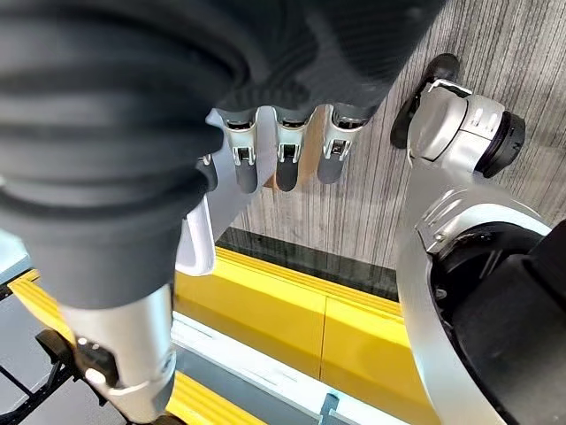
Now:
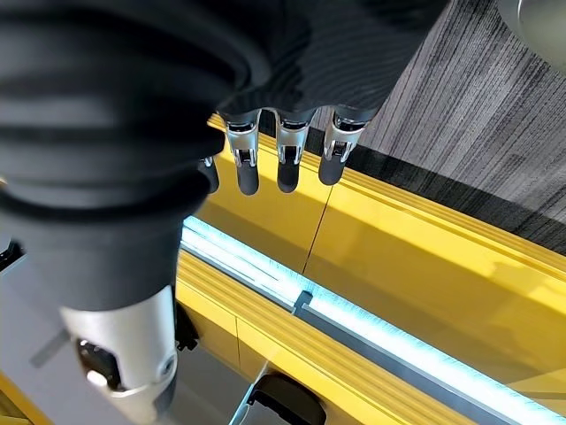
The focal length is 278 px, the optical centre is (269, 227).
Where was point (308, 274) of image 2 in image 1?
[325, 381]
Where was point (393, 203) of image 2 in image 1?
[380, 313]
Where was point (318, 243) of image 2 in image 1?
[326, 350]
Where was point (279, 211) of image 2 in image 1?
[288, 323]
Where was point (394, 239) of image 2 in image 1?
[391, 344]
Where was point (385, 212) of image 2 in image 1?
[375, 322]
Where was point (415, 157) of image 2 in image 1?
[394, 264]
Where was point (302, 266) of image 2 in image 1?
[318, 372]
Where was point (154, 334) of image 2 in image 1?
on the gripper
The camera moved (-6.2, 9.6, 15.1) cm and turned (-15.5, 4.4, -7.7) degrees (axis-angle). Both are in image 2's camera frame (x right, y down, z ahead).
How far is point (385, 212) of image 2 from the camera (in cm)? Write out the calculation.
Same point in image 1: (375, 322)
Lens distortion: small
Without the rotation = (375, 322) rotated by (15.5, -4.4, 7.7) degrees = (338, 253)
Disparity in x = 338 - 385 = -47 px
Pixels from centre = 338 - 269 = 69 px
Depth = (focal length * move right - pixels from centre * move ahead) / disparity = (278 * (-6.2) - 69 * 15.1) / (-47) = (-1723.6 - 1041.9) / (-47) = -2765.5 / (-47) = 58.8 cm
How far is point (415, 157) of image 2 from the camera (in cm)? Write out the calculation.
Same point in image 1: (394, 264)
Lens distortion: small
Without the rotation = (394, 264) rotated by (15.5, -4.4, 7.7) degrees = (368, 203)
Disparity in x = 368 - 415 = -47 px
Pixels from centre = 368 - 269 = 99 px
Depth = (focal length * move right - pixels from centre * move ahead) / disparity = (278 * (-6.2) - 99 * 15.1) / (-47) = (-1723.6 - 1494.9) / (-47) = -3218.5 / (-47) = 68.5 cm
